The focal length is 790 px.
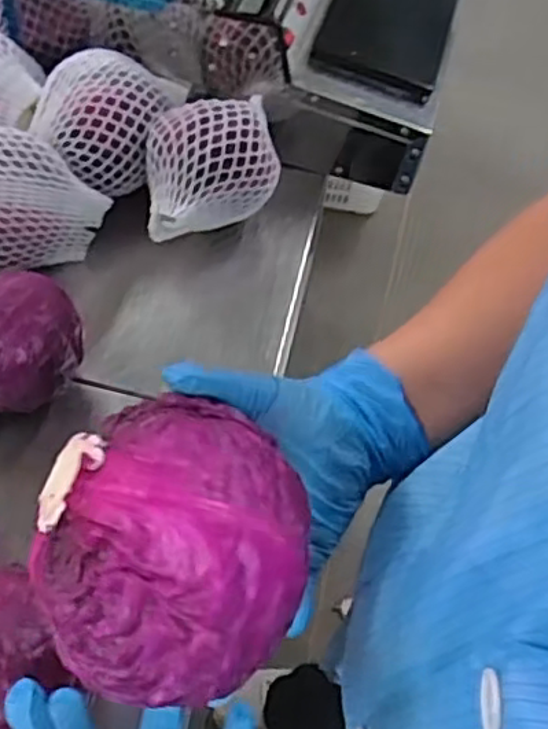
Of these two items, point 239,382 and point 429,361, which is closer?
point 239,382

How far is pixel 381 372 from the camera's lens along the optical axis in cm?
41.9

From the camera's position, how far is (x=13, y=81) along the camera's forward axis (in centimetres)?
71.6

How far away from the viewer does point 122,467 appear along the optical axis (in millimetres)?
304

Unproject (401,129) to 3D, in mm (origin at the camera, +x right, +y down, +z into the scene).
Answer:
(120, -225, 763)

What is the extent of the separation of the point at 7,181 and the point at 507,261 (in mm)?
423

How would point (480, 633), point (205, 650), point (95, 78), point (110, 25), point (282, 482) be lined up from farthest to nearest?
point (110, 25) > point (95, 78) > point (282, 482) > point (205, 650) > point (480, 633)

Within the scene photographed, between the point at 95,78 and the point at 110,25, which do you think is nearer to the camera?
the point at 95,78

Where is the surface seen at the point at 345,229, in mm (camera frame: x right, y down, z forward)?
(165, -320, 1886)

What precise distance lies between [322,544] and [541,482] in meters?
0.165

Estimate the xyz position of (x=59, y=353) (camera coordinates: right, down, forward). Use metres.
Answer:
(-0.160, -0.009, 0.580)

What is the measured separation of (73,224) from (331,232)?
123.8 cm

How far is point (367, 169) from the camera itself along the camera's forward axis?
810 millimetres

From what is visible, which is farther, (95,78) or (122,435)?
(95,78)

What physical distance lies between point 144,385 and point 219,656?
0.400 meters

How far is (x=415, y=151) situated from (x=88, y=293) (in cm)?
34.3

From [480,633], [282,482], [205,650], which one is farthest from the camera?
[282,482]

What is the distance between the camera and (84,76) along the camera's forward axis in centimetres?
70.1

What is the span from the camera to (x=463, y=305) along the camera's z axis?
41.8 cm

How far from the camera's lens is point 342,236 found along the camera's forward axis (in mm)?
1885

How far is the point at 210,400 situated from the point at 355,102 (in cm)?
49.8

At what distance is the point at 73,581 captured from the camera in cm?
29.0

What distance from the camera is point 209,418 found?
333 mm
